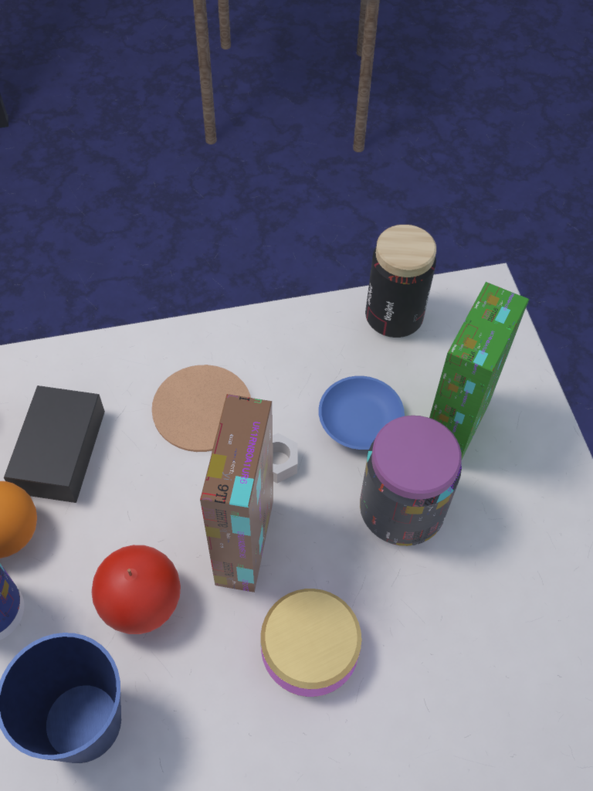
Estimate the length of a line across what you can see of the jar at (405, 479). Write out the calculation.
Real size ≈ 7.8 cm
Opposite edges: (364, 471), (455, 489)
Size in pixels = √((455 - 364)² + (489 - 471)²) = 93 px
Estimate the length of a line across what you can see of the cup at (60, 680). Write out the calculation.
Real size ≈ 9.2 cm
Opposite edges: (60, 633), (60, 761)
Size in pixels = 761 - 633 = 128 px
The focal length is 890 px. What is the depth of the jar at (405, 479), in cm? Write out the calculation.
Distance from the camera = focal length × real size / size in pixels = 890 × 7.8 / 93 = 74.6 cm
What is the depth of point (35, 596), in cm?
79.6
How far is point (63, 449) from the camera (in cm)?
83.6
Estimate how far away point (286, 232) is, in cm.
213.9
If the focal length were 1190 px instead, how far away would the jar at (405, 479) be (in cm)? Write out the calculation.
Distance from the camera = focal length × real size / size in pixels = 1190 × 7.8 / 93 = 99.8 cm
